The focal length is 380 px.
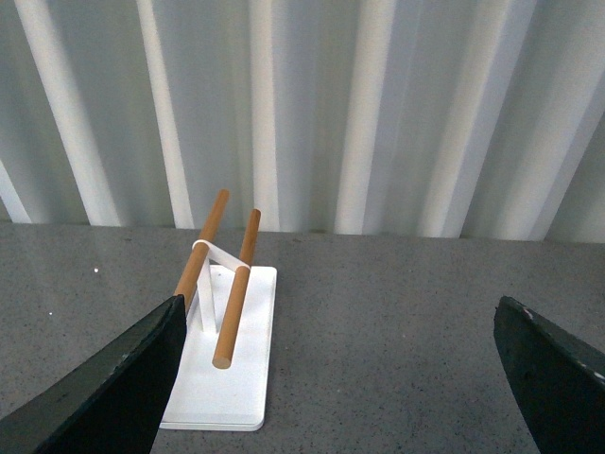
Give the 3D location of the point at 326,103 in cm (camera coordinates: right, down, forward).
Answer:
(3.9, -20.3, 59.2)

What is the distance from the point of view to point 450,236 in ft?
2.30

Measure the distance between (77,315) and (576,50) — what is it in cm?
76.5

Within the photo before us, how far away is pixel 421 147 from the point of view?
0.64 metres

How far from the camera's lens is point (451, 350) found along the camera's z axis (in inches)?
18.16

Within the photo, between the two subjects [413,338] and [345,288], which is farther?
[345,288]

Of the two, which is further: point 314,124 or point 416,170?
point 416,170

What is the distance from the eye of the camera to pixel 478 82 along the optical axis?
541mm

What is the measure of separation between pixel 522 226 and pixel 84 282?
73.9 cm

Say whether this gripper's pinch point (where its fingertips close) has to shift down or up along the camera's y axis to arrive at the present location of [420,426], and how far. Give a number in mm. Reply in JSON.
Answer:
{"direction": "down", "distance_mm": 172}

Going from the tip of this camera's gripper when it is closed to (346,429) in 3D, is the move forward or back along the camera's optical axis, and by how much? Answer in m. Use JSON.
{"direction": "forward", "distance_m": 0.267}

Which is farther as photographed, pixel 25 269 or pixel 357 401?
pixel 25 269

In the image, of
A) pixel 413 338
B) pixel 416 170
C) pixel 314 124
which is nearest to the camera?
pixel 413 338

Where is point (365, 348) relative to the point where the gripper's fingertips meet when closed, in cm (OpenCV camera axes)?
(6.8, 11.9, 35.5)

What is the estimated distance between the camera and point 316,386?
1.341ft

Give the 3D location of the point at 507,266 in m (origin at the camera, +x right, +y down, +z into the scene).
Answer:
(0.340, 0.056, 0.622)

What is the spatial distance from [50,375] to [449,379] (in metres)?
0.44

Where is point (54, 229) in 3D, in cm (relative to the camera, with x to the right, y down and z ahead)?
(-43.8, -0.6, 66.1)

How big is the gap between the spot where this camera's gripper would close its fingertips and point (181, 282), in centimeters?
26.0

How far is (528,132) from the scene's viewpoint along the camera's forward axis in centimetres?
61.3

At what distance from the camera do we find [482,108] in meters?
0.56

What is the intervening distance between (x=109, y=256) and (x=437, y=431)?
1.702 feet

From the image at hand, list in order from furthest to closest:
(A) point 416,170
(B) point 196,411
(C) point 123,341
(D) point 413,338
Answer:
1. (A) point 416,170
2. (D) point 413,338
3. (B) point 196,411
4. (C) point 123,341

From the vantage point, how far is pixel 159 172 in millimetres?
659

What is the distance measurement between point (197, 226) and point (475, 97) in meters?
0.50

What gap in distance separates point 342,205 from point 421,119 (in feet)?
0.62

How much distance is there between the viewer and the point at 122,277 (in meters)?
0.55
